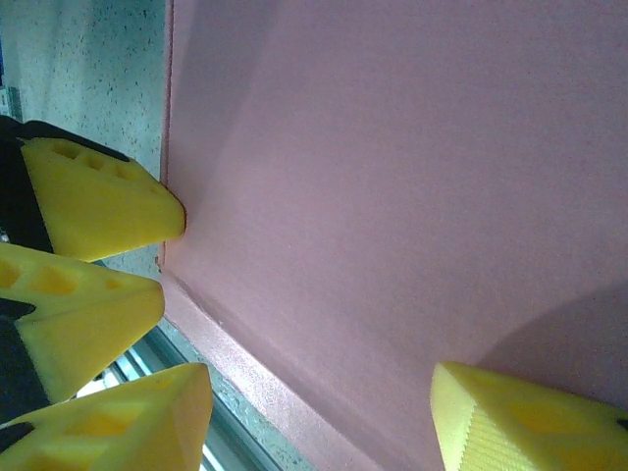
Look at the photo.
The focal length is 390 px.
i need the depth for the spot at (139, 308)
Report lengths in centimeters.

11.6

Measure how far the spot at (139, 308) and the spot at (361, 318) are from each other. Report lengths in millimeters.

67

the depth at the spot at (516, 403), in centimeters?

6.9

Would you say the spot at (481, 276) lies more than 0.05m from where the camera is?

Yes.

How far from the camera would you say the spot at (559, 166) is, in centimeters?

6.7

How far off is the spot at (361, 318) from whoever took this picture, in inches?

4.1

